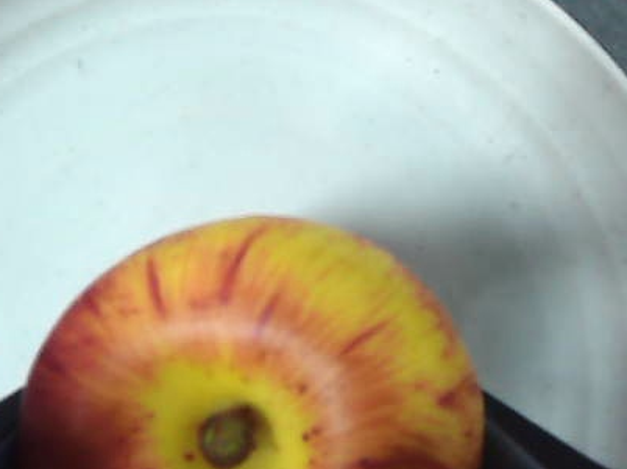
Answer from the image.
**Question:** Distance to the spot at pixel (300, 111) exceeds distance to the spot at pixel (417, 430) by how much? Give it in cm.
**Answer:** about 7 centimetres

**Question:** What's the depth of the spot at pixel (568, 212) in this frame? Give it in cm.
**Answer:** about 15 centimetres

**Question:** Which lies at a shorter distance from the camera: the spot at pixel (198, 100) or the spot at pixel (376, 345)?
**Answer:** the spot at pixel (376, 345)

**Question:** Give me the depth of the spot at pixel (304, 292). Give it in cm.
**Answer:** about 9 centimetres

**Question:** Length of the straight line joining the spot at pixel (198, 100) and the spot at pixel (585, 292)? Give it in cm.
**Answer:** about 9 centimetres

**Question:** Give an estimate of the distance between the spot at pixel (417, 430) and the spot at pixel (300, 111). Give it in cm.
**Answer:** about 9 centimetres

